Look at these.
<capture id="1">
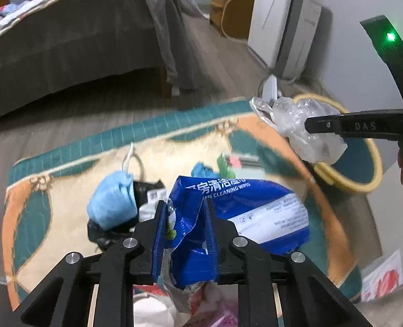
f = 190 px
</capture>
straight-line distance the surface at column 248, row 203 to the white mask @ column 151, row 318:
12.9 centimetres
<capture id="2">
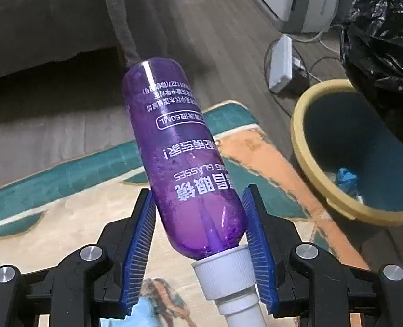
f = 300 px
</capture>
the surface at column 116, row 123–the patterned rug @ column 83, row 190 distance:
40.6 centimetres
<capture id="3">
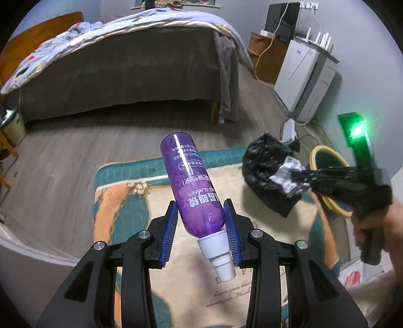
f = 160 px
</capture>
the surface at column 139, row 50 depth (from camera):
48.4 centimetres
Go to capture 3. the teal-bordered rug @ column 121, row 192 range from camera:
27.7 centimetres
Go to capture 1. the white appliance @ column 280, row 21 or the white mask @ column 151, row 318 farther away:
The white appliance
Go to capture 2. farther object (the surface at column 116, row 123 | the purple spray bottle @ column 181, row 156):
The surface at column 116, row 123
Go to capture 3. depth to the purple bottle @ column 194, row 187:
10.7 centimetres
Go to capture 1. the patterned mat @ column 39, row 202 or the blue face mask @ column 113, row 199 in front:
The blue face mask
